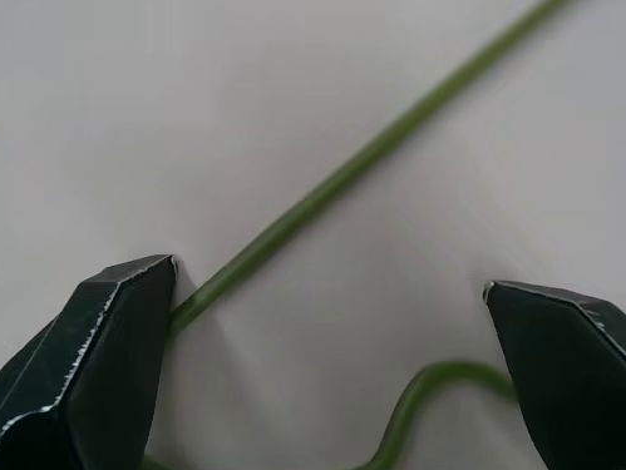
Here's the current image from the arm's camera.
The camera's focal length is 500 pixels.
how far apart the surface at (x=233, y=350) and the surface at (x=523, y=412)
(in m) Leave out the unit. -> 0.055
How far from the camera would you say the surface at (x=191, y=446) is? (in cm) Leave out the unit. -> 9.5
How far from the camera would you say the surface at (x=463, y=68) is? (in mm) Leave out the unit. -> 115
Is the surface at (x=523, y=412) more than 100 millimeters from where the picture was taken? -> No
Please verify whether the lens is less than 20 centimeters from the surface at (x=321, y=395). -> Yes
